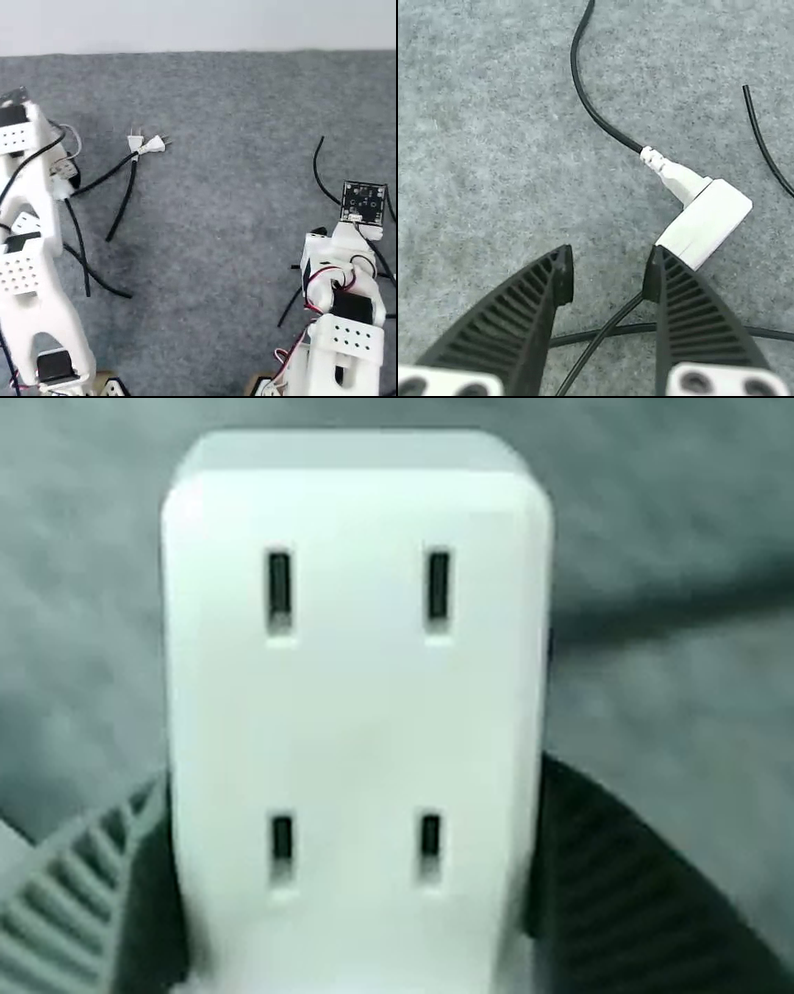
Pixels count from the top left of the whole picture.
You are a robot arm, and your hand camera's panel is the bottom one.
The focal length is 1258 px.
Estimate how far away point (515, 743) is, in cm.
10.5
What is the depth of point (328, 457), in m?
0.102
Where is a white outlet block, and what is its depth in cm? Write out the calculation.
Pixel: (357, 723)
Edge pixels: (170, 745), (540, 745)
Span in pixels = 540 - 170 = 370 px
Actual span ≈ 3.1 cm
Depth = focal length * actual span / span in pixels = 1258 * 3.1 / 370 = 10.5 cm
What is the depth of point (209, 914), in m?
0.110
